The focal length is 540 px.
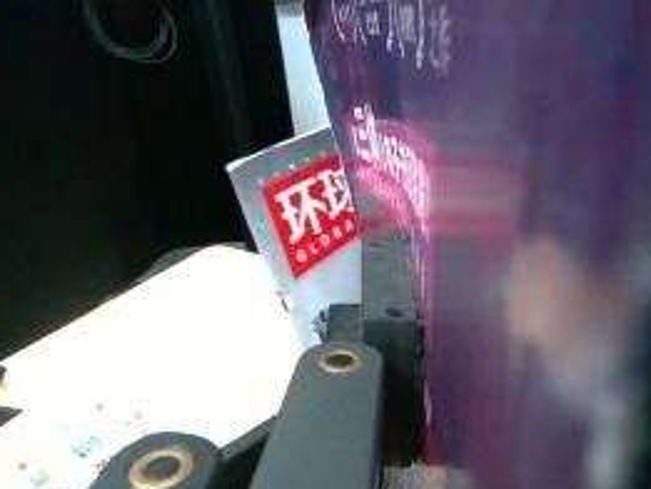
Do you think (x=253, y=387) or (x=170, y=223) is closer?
(x=253, y=387)

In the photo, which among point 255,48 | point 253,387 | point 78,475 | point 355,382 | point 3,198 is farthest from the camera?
point 255,48

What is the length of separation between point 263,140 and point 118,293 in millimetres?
672

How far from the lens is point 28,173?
4.855ft

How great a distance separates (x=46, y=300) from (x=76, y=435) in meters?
1.245

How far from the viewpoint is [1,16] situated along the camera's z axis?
4.447ft

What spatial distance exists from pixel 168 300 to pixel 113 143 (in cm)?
107.4

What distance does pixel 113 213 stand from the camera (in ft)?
5.585

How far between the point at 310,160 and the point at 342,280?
0.068 meters

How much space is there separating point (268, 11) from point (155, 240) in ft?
2.666

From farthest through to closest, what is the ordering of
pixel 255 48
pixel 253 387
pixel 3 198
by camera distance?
pixel 255 48
pixel 3 198
pixel 253 387

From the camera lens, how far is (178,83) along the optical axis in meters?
1.736

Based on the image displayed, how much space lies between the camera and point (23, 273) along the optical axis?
153.8cm

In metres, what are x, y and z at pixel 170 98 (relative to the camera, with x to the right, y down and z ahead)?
(-0.475, -0.455, 1.733)

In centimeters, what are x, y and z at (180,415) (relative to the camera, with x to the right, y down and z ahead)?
(-13.2, 15.9, 51.9)

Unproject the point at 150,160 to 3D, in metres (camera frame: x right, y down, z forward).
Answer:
(-0.538, -0.262, 1.747)

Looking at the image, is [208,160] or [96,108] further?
[208,160]

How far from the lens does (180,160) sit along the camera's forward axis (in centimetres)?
181.0

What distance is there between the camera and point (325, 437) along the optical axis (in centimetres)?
6.5

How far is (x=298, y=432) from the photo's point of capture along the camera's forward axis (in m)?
0.066

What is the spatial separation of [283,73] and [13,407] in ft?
4.440

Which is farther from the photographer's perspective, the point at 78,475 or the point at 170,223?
the point at 170,223

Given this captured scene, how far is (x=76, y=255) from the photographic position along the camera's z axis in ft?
5.393
